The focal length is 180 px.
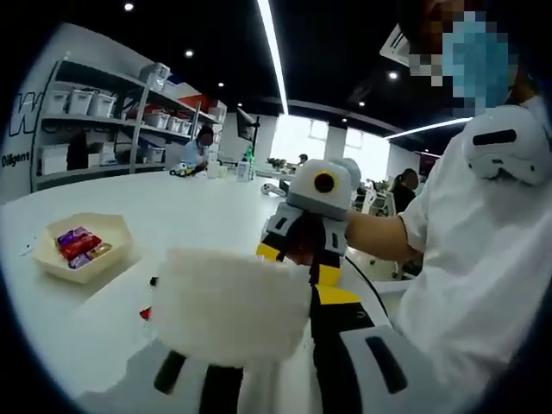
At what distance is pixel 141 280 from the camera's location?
16.6cm

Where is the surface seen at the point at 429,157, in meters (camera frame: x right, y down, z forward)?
(2.256, -0.746, 1.975)

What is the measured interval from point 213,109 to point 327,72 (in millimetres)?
2945

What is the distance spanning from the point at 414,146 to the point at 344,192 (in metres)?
6.814

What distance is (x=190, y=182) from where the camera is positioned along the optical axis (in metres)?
0.893

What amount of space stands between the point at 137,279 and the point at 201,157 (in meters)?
2.128

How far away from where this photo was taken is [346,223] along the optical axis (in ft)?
0.719

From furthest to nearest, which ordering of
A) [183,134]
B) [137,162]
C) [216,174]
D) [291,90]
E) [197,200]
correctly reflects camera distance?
1. [291,90]
2. [183,134]
3. [137,162]
4. [216,174]
5. [197,200]

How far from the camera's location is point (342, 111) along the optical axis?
4.461m

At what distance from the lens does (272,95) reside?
4.347m

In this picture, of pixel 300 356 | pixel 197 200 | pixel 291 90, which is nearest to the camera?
pixel 300 356

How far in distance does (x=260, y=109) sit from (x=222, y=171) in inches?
189.54

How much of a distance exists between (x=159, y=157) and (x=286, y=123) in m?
4.049

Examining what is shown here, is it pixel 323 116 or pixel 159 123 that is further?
pixel 323 116

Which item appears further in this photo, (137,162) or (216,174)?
(137,162)

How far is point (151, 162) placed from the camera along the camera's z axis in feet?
7.258

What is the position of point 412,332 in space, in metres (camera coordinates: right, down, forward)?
(0.162, 0.153, 0.136)

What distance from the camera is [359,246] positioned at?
31.3 cm

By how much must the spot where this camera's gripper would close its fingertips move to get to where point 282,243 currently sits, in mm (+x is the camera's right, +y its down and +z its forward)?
(5, -14, 56)

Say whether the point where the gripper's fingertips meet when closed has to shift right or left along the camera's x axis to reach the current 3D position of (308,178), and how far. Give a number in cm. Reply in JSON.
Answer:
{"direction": "right", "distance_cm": 3.5}

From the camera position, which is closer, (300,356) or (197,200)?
(300,356)

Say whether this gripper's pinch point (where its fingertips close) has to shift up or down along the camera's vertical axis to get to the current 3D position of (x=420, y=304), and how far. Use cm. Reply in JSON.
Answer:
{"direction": "down", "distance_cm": 7.8}

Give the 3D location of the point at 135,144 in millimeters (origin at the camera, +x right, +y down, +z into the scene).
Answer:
(-1840, -797, 1677)

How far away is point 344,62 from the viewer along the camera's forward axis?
7.526 feet

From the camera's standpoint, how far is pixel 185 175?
1.039 metres

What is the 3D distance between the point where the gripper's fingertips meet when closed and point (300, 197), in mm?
112

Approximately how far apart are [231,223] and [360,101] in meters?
4.766
